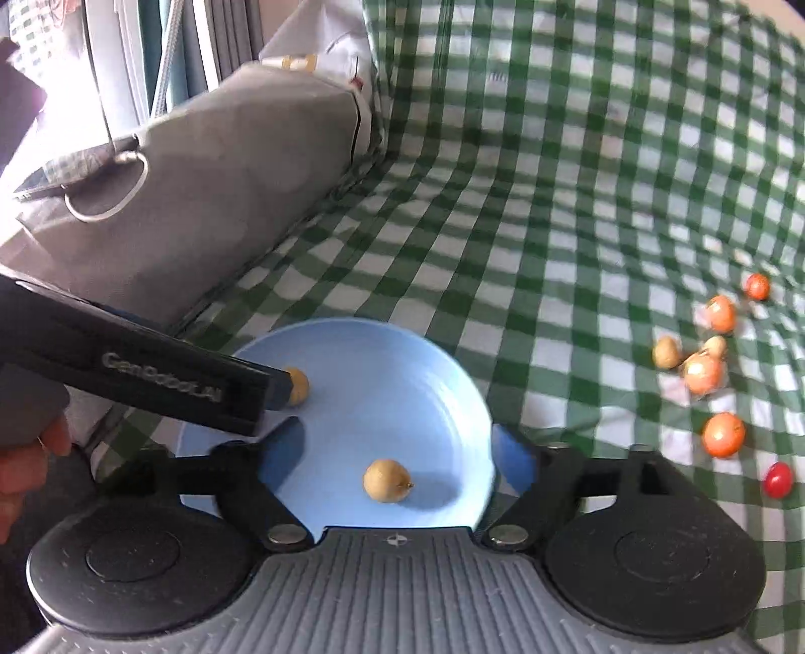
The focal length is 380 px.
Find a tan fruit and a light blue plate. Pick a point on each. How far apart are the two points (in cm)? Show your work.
Tan fruit: pixel (386, 481), depth ≈ 19.7 cm
Light blue plate: pixel (403, 362), depth ≈ 26.5 cm
Difference in the image plane ≈ 6.2 cm
Depth difference = 26.5 − 19.7 = 6.8 cm
Total distance = √(difference in the image plane² + depth difference²) = √(6.2² + 6.8²) = 9.2 cm
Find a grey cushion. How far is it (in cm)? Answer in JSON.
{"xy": [217, 191], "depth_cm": 28.9}
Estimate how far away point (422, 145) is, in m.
0.53
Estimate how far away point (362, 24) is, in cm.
46.2
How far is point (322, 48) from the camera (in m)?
0.51
